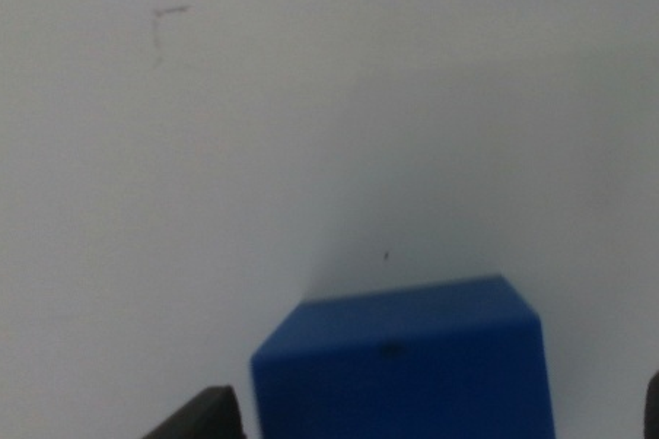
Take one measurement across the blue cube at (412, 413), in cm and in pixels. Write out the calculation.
Physical size ~ 5.7 cm
Edge pixels: (262, 432), (548, 396)
Apparent size = sqrt((548 - 262)**2 + (432 - 396)**2) = 288 px
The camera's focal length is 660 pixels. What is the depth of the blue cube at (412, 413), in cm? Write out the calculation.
Depth = focal length * physical size / apparent size = 660 * 5.7 / 288 = 13.1 cm
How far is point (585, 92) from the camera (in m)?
0.166
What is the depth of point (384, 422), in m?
0.130
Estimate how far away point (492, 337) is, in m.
0.132
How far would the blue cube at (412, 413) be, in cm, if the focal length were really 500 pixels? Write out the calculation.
Depth = focal length * physical size / apparent size = 500 * 5.7 / 288 = 9.9 cm
